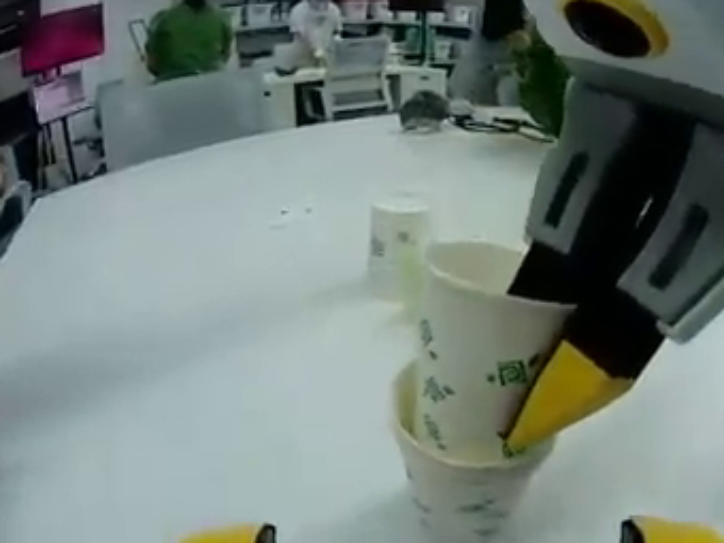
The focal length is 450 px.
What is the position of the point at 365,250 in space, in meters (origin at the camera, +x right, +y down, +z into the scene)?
(0.003, -0.024, 0.519)

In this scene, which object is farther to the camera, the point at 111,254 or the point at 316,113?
the point at 316,113

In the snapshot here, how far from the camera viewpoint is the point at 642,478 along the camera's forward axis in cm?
22.5

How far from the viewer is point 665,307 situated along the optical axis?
10.6cm

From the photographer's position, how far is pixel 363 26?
507.7 centimetres

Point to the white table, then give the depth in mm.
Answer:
[179,384], 343 mm

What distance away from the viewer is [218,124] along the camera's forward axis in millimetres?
1094

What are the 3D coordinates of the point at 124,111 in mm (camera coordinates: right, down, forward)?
(-612, -408, 981)

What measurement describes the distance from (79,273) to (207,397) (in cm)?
35.6

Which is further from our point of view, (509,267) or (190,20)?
(190,20)

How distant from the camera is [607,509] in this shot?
0.695 ft

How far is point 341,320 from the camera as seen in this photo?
1.321ft

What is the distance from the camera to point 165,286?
1.578 feet

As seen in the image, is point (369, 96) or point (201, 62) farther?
point (369, 96)

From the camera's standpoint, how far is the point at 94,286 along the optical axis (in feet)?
1.647

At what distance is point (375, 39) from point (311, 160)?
257.5 cm

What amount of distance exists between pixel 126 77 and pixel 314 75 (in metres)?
2.591

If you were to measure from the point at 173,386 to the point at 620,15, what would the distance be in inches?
14.50
